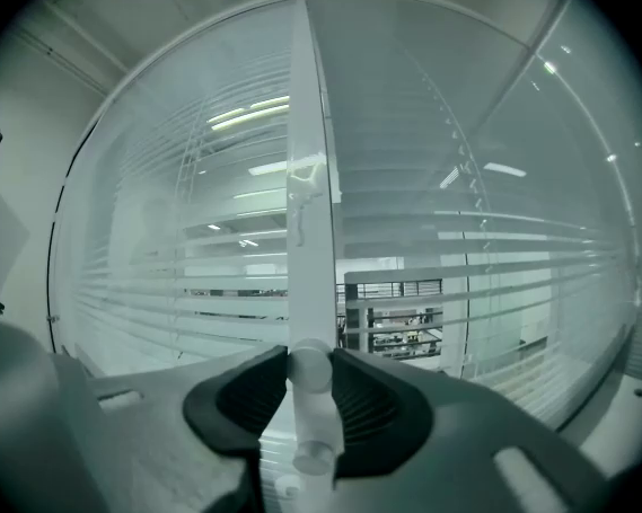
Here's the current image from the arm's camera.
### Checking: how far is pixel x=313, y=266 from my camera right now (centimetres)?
11.6 centimetres

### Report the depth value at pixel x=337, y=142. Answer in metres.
0.152 metres

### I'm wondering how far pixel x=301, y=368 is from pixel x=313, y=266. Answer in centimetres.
7.2 centimetres

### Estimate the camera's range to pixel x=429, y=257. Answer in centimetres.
13.6 centimetres

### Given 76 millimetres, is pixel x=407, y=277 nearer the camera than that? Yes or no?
no

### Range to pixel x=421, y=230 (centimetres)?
13.9 centimetres

